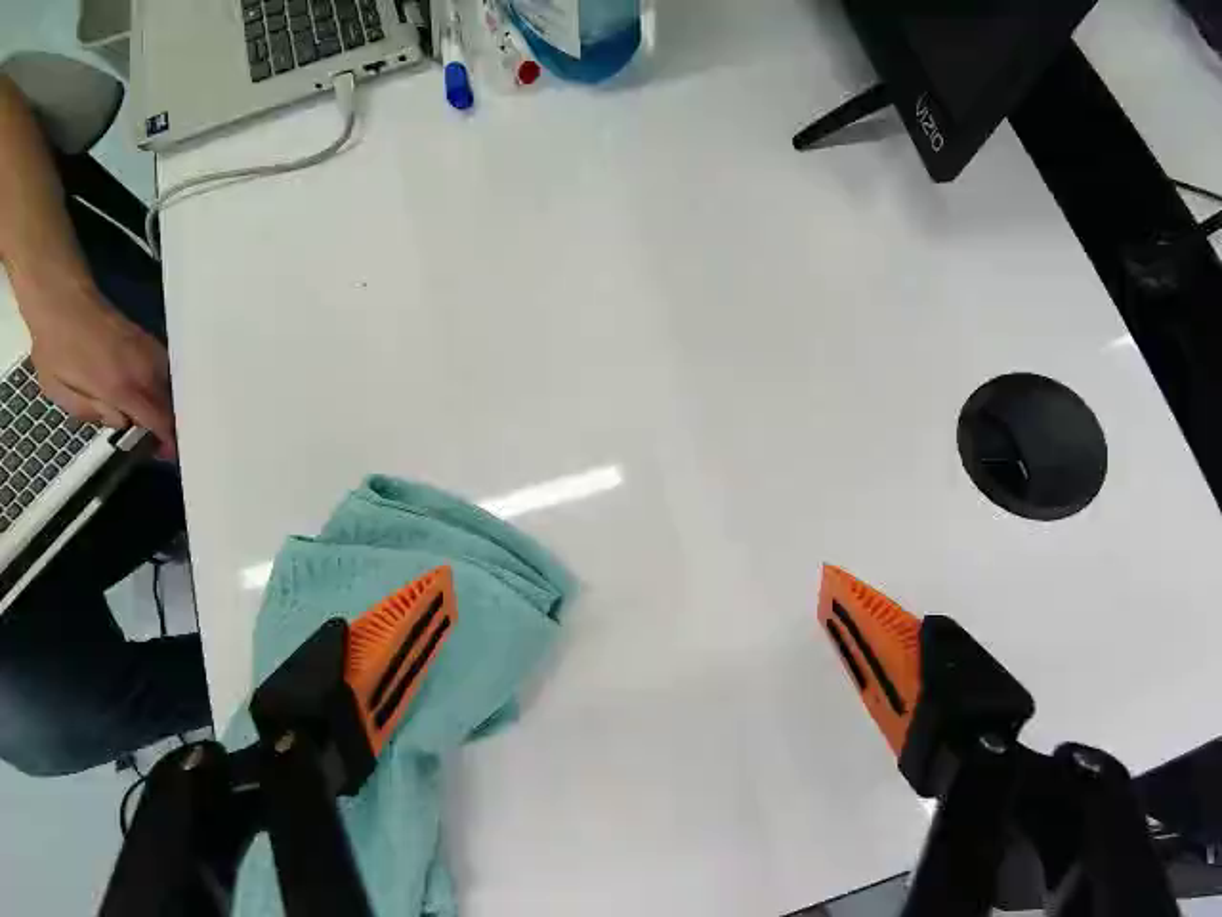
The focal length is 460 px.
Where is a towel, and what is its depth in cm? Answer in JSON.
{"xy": [392, 530], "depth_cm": 24.6}
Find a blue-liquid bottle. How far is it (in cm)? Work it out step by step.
Position in the image: (608, 23)
Endpoints: (527, 42), (640, 42)
Size in pixels = 640 - 527 = 113 px
Actual size ≈ 7.7 cm
Distance from the camera = focal length × actual size / size in pixels = 460 × 7.7 / 113 = 31.3 cm
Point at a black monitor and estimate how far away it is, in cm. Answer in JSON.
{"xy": [957, 62], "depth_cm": 22.1}
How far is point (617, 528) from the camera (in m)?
0.264
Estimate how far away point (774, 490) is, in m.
0.265
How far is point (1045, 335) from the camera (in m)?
0.278
